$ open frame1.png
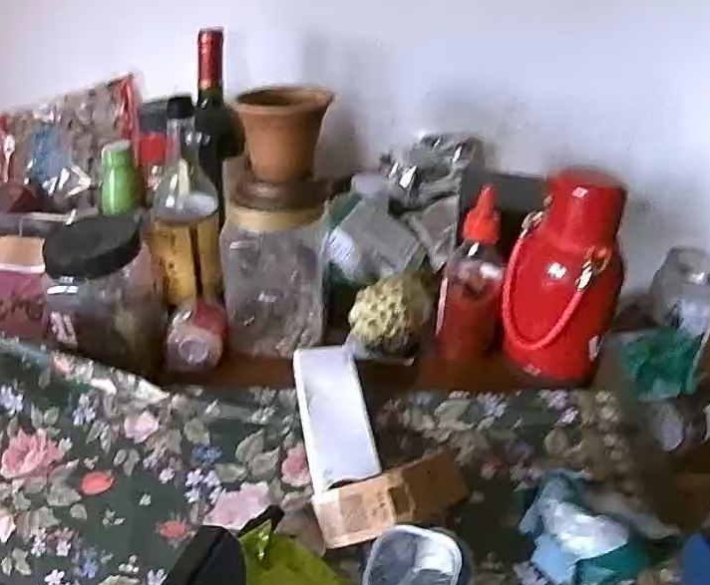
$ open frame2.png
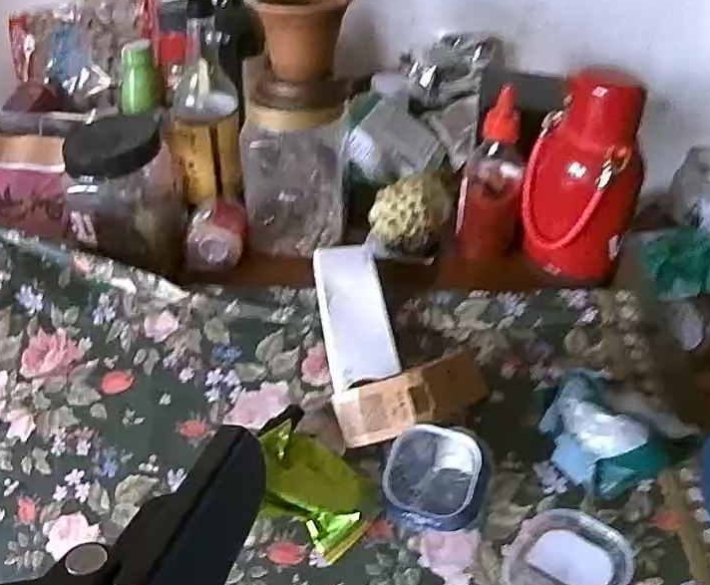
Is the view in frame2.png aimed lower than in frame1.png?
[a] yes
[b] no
[a]

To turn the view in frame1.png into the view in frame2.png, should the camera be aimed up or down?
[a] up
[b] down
[b]

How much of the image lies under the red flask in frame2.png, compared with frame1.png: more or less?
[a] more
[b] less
[a]

